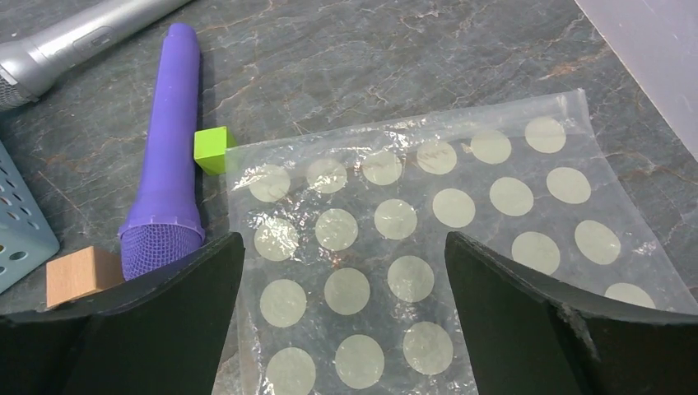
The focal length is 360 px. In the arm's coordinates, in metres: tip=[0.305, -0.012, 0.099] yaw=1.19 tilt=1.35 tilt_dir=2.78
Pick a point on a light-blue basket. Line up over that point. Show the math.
Light-blue basket: pixel (30, 246)
Going straight down, the gripper lands at: (356, 286)
Offset right in the image ≈ -0.214 m
Offset up in the image ≈ 0.023 m
Image right, in the arm's axes = (cos(yaw), sin(yaw)) = (cos(1.19), sin(1.19)) = (0.372, 0.928)
Image up, in the arm's axes = (-sin(yaw), cos(yaw)) = (-0.928, 0.372)
Move = offset right × image right + offset up × image up = -0.214 × (0.372, 0.928) + 0.023 × (-0.928, 0.372) = (-0.101, -0.190) m
Goal = tip + move = (0.305, -0.012) + (-0.101, -0.190) = (0.204, -0.202) m
Distance to move = √((-0.101)² + (-0.190)²) = 0.215 m
Lined up before moving (within 0.02 m)? 0.215 ≥ 0.02, so no
